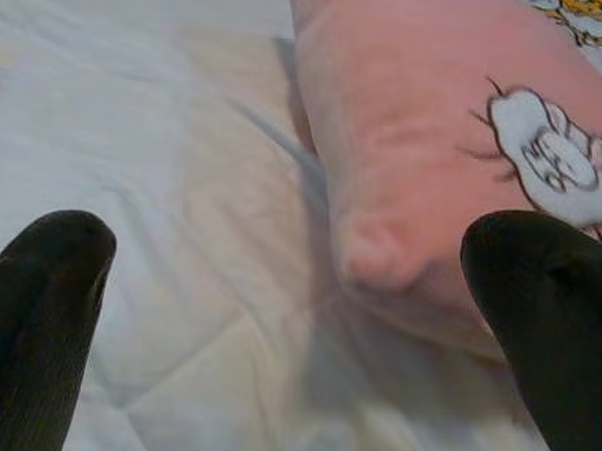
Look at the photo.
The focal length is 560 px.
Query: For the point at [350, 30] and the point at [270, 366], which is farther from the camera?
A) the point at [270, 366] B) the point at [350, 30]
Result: B
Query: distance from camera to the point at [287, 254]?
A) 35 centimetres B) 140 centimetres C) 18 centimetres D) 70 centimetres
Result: A
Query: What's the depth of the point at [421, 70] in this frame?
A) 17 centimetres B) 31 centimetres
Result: B
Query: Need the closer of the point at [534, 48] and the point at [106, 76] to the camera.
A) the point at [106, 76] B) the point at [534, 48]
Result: B
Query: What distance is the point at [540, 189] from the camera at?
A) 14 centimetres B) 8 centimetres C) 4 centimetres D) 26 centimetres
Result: D
